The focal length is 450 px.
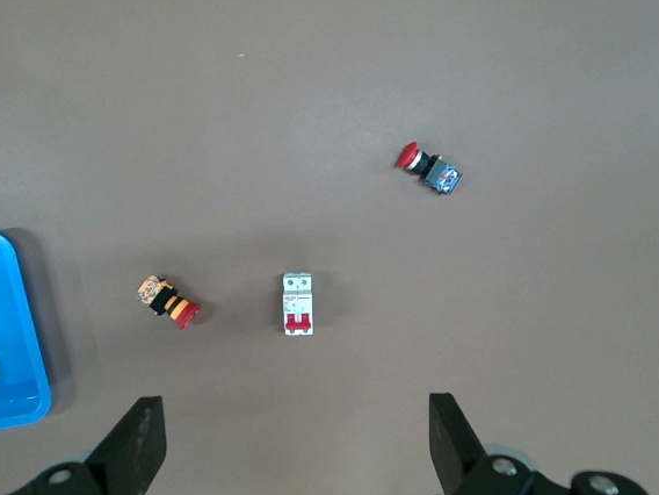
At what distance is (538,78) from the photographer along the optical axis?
591mm

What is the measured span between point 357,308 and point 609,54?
0.480 metres

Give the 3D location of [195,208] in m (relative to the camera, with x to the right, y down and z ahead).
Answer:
(-0.178, -0.052, 0.595)

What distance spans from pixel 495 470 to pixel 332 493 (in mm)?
646

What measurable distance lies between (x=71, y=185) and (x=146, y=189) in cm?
9.9

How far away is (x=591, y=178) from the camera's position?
2.017 feet

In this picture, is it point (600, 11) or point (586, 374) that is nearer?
point (600, 11)

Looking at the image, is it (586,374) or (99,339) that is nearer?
(99,339)

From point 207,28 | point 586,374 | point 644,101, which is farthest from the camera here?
point 586,374

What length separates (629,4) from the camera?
1.908 feet

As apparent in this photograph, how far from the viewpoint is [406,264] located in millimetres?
621

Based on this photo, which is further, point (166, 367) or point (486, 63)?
point (166, 367)

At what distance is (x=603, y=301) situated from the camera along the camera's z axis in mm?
643

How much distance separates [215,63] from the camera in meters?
0.570

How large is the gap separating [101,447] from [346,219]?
19.91 inches

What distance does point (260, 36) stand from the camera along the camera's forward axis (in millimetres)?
567

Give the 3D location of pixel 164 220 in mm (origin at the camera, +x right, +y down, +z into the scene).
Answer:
(-221, -37, 596)

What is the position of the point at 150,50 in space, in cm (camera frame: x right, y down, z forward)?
(-22.9, -25.1, 56.3)

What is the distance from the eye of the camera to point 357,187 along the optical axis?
23.71 inches

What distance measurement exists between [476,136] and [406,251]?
18.0 cm

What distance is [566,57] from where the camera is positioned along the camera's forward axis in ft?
1.932

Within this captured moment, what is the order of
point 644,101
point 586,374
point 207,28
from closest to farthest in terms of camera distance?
point 207,28
point 644,101
point 586,374

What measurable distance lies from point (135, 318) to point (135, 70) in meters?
0.329
